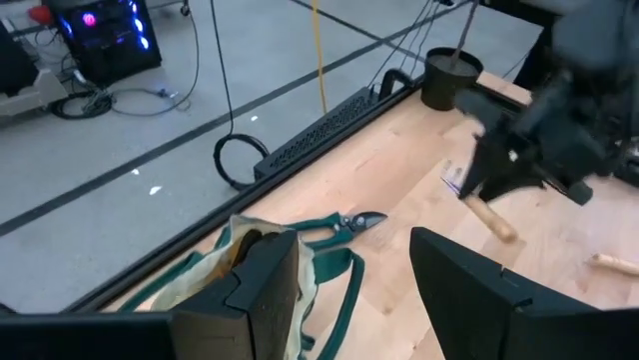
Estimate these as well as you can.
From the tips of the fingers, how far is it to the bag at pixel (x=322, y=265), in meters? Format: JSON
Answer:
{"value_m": 0.197}
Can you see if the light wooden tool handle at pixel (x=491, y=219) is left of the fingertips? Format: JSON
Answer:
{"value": false}
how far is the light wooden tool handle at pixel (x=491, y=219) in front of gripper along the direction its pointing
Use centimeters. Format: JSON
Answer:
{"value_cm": 22.5}
